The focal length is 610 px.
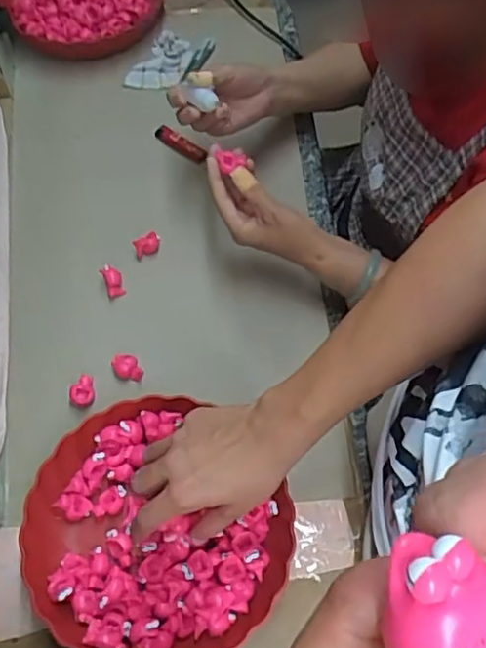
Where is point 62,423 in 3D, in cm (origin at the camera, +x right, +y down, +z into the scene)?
(-19.1, 10.5, 64.4)

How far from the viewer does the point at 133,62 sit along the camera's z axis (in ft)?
2.79

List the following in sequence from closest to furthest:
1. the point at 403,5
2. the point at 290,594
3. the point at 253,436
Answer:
the point at 253,436 → the point at 403,5 → the point at 290,594

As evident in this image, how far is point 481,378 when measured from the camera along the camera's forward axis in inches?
14.60

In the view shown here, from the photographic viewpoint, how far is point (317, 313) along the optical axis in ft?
2.36

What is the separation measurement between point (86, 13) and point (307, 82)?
1.060 ft

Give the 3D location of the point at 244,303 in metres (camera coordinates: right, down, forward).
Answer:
(0.002, -0.023, 0.721)

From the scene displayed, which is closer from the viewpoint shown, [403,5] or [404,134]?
[403,5]

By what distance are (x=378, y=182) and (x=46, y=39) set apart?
1.608 feet

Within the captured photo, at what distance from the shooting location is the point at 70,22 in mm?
841

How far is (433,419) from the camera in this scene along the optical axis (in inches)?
15.74

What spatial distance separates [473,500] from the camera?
0.13m

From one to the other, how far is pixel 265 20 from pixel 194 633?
81.3 centimetres

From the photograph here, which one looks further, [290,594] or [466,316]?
[290,594]

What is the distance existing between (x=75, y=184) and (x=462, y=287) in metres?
0.62

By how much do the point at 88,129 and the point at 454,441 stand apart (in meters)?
0.66

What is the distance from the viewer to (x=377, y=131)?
72.6 centimetres

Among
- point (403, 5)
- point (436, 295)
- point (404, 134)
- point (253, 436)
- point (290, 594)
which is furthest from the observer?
point (404, 134)

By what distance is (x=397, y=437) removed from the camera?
0.46m

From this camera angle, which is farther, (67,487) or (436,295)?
(67,487)

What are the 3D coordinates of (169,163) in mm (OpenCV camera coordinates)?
(-99, -215, 827)

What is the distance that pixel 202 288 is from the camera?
71.2 centimetres

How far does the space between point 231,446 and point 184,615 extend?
0.19m
